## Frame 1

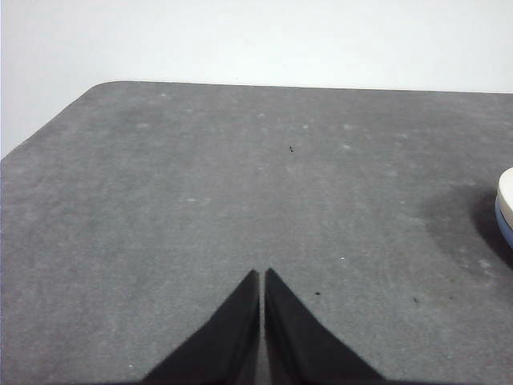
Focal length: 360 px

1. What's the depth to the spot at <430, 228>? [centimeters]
34.5
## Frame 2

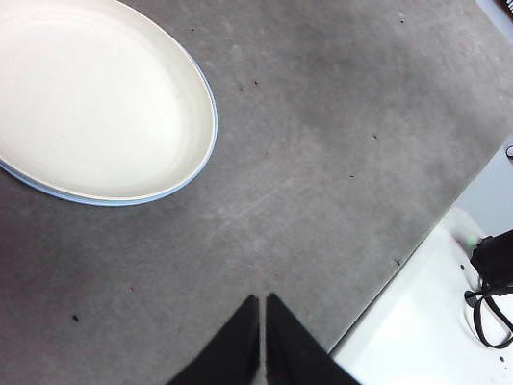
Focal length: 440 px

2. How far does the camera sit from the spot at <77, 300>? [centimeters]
31.1
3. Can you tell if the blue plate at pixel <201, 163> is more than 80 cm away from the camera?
no
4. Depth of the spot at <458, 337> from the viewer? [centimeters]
46.4
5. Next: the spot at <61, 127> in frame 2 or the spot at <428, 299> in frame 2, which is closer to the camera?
spot at <61, 127> in frame 2
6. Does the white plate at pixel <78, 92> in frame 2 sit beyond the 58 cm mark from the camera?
no
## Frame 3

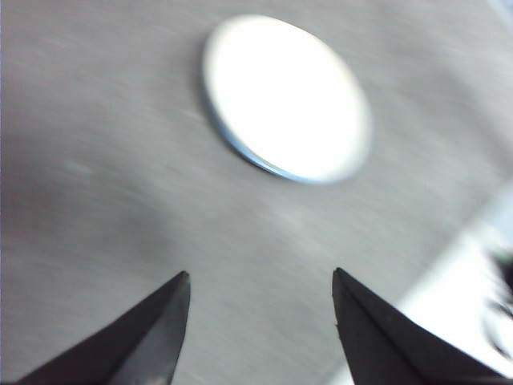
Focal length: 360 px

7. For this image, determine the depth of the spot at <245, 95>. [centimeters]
42.0
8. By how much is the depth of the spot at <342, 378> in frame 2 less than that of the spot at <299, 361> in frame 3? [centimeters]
26.1
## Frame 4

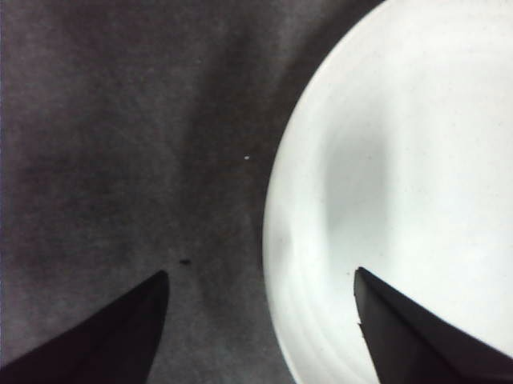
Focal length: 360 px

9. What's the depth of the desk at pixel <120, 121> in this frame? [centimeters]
13.5
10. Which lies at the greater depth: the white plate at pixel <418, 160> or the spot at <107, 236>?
white plate at pixel <418, 160>
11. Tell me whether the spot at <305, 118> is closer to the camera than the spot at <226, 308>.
yes
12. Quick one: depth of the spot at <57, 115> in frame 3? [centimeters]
32.7
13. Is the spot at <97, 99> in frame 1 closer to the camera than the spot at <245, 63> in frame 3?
no
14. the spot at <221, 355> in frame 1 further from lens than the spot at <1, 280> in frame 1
no
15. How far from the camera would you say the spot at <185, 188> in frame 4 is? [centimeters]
14.1
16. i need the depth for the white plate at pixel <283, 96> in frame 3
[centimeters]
44.9
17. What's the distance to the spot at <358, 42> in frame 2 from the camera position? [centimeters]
61.4
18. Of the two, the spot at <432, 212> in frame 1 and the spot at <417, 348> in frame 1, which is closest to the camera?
spot at <417, 348> in frame 1
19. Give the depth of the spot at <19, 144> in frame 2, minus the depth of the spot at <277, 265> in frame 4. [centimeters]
20.4
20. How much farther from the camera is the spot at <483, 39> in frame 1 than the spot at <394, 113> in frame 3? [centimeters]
12.6
